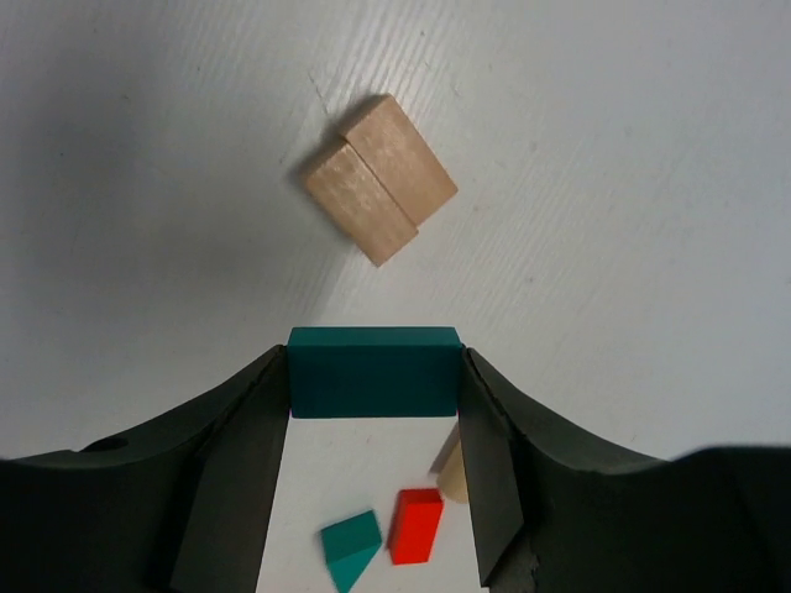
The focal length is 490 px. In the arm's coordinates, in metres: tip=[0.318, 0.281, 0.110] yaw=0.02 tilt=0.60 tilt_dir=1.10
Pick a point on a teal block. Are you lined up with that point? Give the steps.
Teal block: pixel (375, 371)
Going straight down, the gripper lands at: (375, 357)
Offset right in the image: about -0.004 m
Offset up in the image: about 0.002 m
Image right, in the arm's axes = (cos(yaw), sin(yaw)) = (cos(0.02), sin(0.02)) = (1.000, 0.020)
Image up, in the arm's axes = (-sin(yaw), cos(yaw)) = (-0.020, 1.000)
Move = offset right * image right + offset up * image up = -0.004 * (1.000, 0.020) + 0.002 * (-0.020, 1.000) = (-0.004, 0.002) m
Goal = tip + move = (0.318, 0.281) + (-0.004, 0.002) = (0.314, 0.283) m
Length of the move = sqrt((-0.004)^2 + 0.002^2) = 0.004 m
Lined up (within 0.02 m)? 0.004 < 0.02, so yes
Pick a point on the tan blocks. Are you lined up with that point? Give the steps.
Tan blocks: pixel (380, 178)
Going straight down, the gripper lands at: (375, 357)
Offset right in the image: about 0.021 m
Offset up in the image: about 0.047 m
Image right, in the arm's axes = (cos(yaw), sin(yaw)) = (cos(0.02), sin(0.02)) = (1.000, 0.020)
Image up, in the arm's axes = (-sin(yaw), cos(yaw)) = (-0.020, 1.000)
Move = offset right * image right + offset up * image up = 0.021 * (1.000, 0.020) + 0.047 * (-0.020, 1.000) = (0.020, 0.047) m
Goal = tip + move = (0.318, 0.281) + (0.020, 0.047) = (0.338, 0.328) m
Length of the move = sqrt(0.020^2 + 0.047^2) = 0.051 m
Lined up (within 0.02 m)? 0.051 >= 0.02, so no
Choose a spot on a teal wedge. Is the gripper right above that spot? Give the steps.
Teal wedge: pixel (350, 544)
Going straight down, the gripper lands at: (375, 357)
Offset right in the image: about 0.006 m (measured parallel to the ground, though from here the point appears left of the landing spot)
Offset up in the image: about -0.164 m
Image right, in the arm's axes = (cos(yaw), sin(yaw)) = (cos(0.02), sin(0.02)) = (1.000, 0.020)
Image up, in the arm's axes = (-sin(yaw), cos(yaw)) = (-0.020, 1.000)
Move = offset right * image right + offset up * image up = 0.006 * (1.000, 0.020) + (-0.164) * (-0.020, 1.000) = (0.009, -0.164) m
Goal = tip + move = (0.318, 0.281) + (0.009, -0.164) = (0.327, 0.117) m
Length of the move = sqrt(0.009^2 + (-0.164)^2) = 0.164 m
Lined up (within 0.02 m)? 0.164 >= 0.02, so no
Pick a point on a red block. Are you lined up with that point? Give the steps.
Red block: pixel (415, 526)
Going straight down, the gripper lands at: (375, 357)
Offset right in the image: about 0.047 m
Offset up in the image: about -0.165 m
Image right, in the arm's axes = (cos(yaw), sin(yaw)) = (cos(0.02), sin(0.02)) = (1.000, 0.020)
Image up, in the arm's axes = (-sin(yaw), cos(yaw)) = (-0.020, 1.000)
Move = offset right * image right + offset up * image up = 0.047 * (1.000, 0.020) + (-0.165) * (-0.020, 1.000) = (0.050, -0.164) m
Goal = tip + move = (0.318, 0.281) + (0.050, -0.164) = (0.368, 0.117) m
Length of the move = sqrt(0.050^2 + (-0.164)^2) = 0.171 m
Lined up (within 0.02 m)? 0.171 >= 0.02, so no
